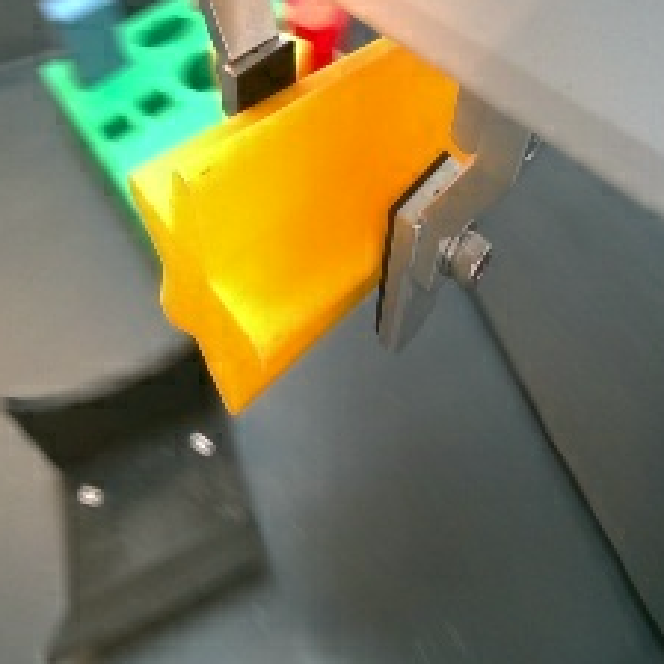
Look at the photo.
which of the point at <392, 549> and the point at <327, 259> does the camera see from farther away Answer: point at <392, 549>
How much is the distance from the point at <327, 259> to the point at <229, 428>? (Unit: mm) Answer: 215
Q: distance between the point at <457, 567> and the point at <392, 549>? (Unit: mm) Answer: 41
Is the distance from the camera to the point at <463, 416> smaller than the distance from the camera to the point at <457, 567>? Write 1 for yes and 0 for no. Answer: 0
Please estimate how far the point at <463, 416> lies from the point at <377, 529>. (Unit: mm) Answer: 90
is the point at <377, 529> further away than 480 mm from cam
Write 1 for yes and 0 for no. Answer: 0
